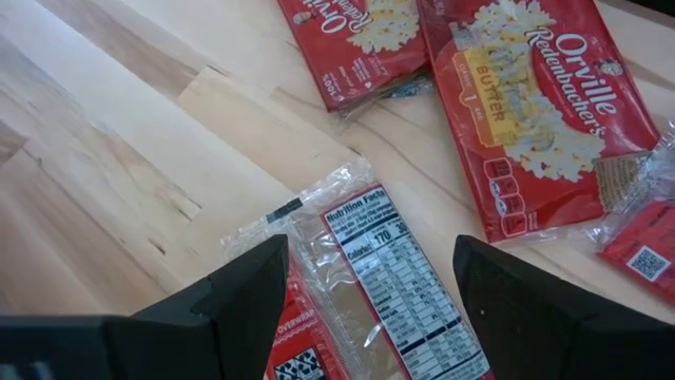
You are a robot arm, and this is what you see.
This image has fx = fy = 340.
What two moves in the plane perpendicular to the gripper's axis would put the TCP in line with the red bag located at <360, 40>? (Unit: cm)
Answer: Right by 0.1 cm; up by 7.0 cm.
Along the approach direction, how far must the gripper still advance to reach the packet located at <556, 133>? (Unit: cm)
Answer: 9.0 cm.
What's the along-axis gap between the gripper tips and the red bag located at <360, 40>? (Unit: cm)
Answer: 15.7 cm.
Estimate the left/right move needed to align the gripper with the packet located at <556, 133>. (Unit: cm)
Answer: Right by 10.8 cm.
